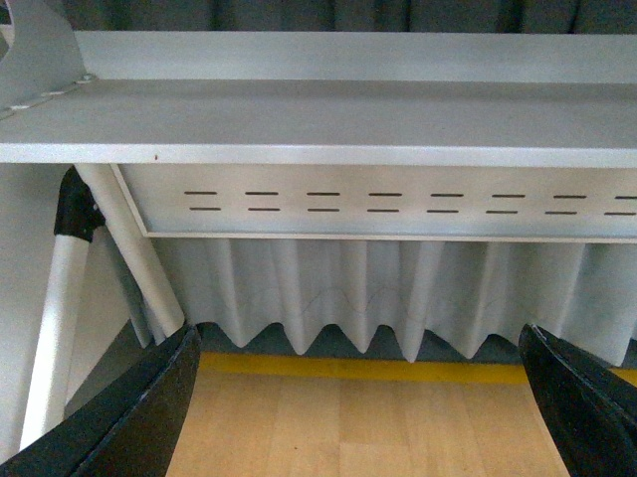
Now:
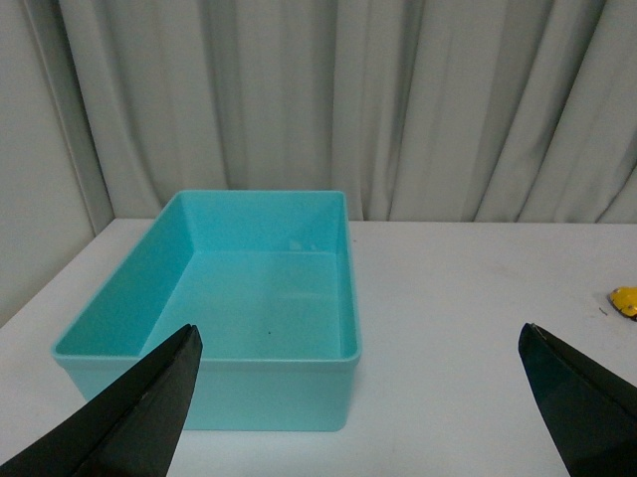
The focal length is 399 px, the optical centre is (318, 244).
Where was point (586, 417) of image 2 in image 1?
on the gripper
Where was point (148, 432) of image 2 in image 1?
on the gripper
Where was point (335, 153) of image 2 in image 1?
hidden
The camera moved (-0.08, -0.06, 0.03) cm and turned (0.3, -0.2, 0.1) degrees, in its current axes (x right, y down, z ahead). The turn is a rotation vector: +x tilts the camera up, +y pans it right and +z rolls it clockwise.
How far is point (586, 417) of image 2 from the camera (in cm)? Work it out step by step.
Same point in image 1: it moves with the camera, so can't triangulate
Depth ≈ 7.9 cm
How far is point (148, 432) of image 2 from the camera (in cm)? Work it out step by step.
Same point in image 1: it moves with the camera, so can't triangulate
Depth ≈ 7.6 cm
